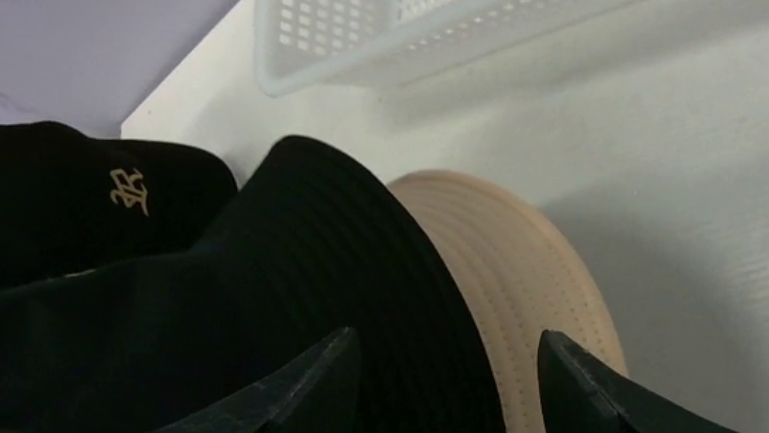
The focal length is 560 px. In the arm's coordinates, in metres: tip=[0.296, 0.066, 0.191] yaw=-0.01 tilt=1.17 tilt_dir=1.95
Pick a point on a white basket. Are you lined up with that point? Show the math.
White basket: at (361, 3)
Spot straight below the gripper: (437, 331)
Offset right in the picture ≈ -0.235 m
Offset up in the picture ≈ 0.279 m
Picture right, in the arm's axes = (cos(yaw), sin(yaw)) = (cos(-0.01), sin(-0.01)) = (1.000, -0.010)
Picture up, in the arm's axes = (-sin(yaw), cos(yaw)) = (0.010, 1.000)
Move = offset right * picture right + offset up * picture up = -0.235 * (1.000, -0.010) + 0.279 * (0.010, 1.000) = (-0.232, 0.281) m
New position = tip + move = (0.296, 0.066) + (-0.232, 0.281) = (0.064, 0.347) m
Distance to move = sqrt((-0.232)^2 + 0.281^2) = 0.364 m
Lined up (within 0.02 m)? 0.364 >= 0.02, so no
